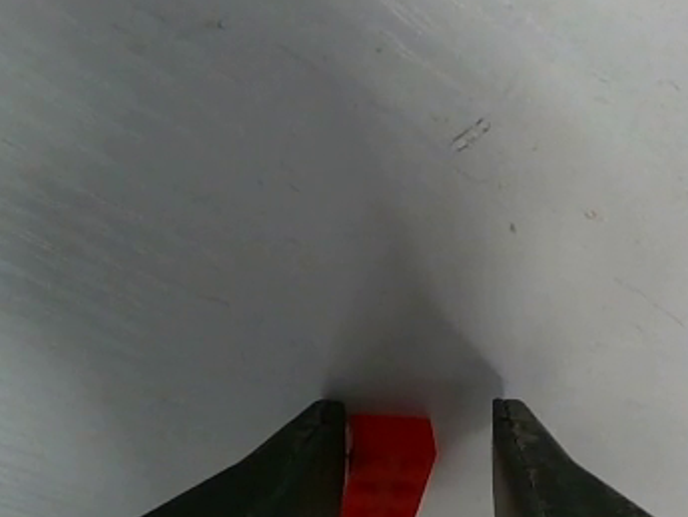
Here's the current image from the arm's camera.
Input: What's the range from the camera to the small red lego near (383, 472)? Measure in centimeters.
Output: 14.9
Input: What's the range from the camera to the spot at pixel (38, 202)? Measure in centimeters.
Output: 12.2
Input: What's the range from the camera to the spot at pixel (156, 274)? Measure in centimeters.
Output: 13.0
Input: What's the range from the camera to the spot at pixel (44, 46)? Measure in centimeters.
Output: 11.0
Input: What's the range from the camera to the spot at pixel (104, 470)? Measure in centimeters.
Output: 15.4
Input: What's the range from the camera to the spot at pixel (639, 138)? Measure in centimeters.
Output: 12.0
